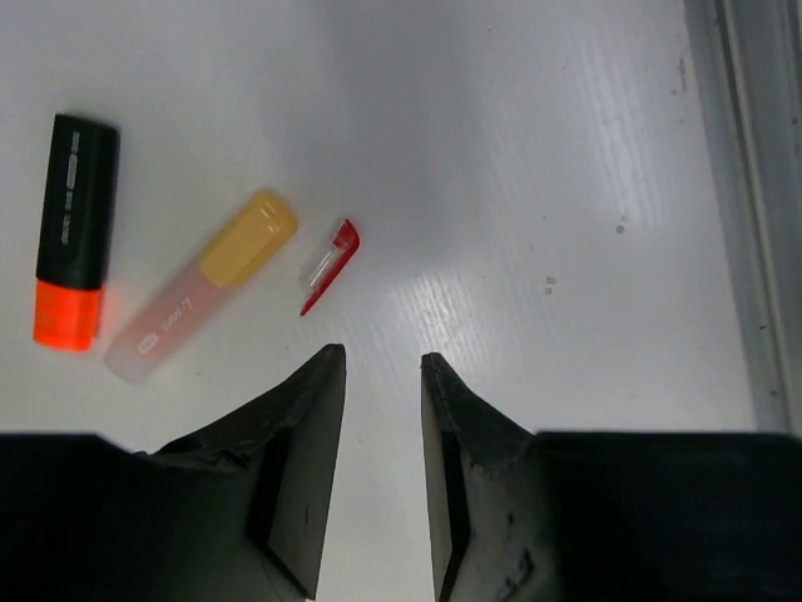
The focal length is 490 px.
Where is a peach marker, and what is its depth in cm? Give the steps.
Position in the image: (201, 285)
Edges: (182, 269), (219, 307)
Size in pixels = √((219 − 182)² + (307 − 269)²) = 53 px
Real size ≈ 2.3 cm
Depth = focal length × real size ÷ size in pixels = 490 × 2.3 ÷ 53 = 21.3 cm
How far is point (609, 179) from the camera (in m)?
0.22
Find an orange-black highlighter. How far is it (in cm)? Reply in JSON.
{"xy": [73, 232], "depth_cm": 20.9}
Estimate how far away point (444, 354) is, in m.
0.25
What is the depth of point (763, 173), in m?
0.23
